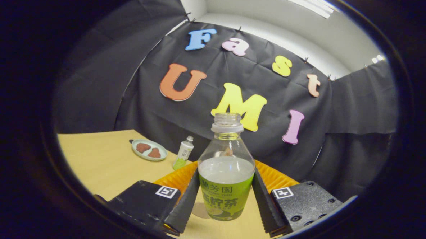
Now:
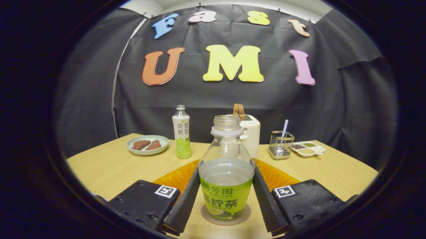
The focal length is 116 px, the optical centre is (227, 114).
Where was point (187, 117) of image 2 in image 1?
[192, 147]
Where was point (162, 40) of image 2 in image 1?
[191, 56]
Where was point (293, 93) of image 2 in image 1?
[275, 147]
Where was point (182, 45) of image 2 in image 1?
[206, 71]
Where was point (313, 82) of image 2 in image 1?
[295, 142]
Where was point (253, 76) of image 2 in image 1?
[250, 125]
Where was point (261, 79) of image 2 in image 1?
[255, 129]
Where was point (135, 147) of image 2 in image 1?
[138, 149]
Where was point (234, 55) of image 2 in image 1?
[243, 100]
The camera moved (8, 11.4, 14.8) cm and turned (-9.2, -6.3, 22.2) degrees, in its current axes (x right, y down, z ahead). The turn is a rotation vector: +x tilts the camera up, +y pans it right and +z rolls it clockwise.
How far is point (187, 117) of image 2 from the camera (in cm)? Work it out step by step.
Match in image 1: (192, 147)
Lens distortion: too large to triangulate
Depth ≈ 36.7 cm
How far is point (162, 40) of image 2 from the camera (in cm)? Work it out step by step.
Match in image 1: (191, 56)
Lens distortion: too large to triangulate
Depth ≈ 54.5 cm
